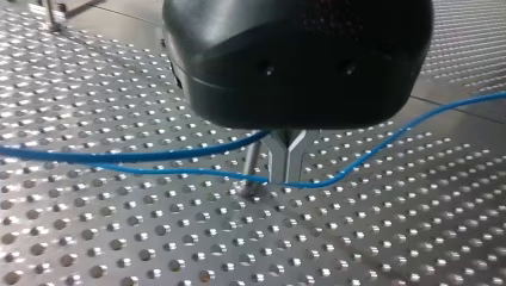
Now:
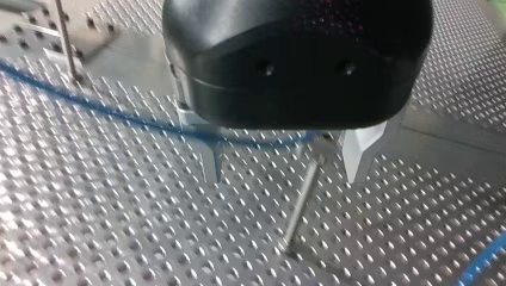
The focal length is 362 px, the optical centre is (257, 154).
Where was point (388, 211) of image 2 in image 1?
[366, 165]
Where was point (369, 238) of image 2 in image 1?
[339, 188]
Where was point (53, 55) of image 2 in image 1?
[36, 9]
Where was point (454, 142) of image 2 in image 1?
[451, 108]
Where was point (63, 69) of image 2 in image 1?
[43, 20]
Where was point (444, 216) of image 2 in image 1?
[430, 174]
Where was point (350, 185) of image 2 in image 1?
[327, 139]
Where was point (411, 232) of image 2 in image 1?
[389, 187]
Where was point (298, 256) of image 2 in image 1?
[255, 199]
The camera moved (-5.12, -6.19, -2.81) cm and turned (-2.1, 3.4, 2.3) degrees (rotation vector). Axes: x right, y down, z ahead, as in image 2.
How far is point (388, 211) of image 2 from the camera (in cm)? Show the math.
Same point in image 1: (366, 165)
Lens distortion: small
Corrected for the turn = (366, 165) rotated by (2.1, -3.4, -2.3) degrees = (343, 148)
Shift in y = 148 - 211 = -63 px
Pixels from centre = 148 - 154 = -6 px
Depth = (focal length × move down - pixels from centre × move ahead) / shift = (362 × (-6.19) - (-6) × (-2.81)) / (-63) = (-2240.78 - 16.86) / (-63) = -2257.64 / (-63) = 35.8 cm
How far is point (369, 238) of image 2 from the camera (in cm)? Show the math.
Same point in image 1: (339, 188)
Lens distortion: small
Corrected for the turn = (339, 188) rotated by (2.1, -3.4, -2.3) degrees = (318, 171)
Shift in y = 171 - 238 = -67 px
Pixels from centre = 171 - 154 = 17 px
Depth = (focal length × move down - pixels from centre × move ahead) / shift = (362 × (-6.19) - 17 × (-2.81)) / (-67) = (-2240.78 - (-47.77)) / (-67) = -2193.01 / (-67) = 32.7 cm
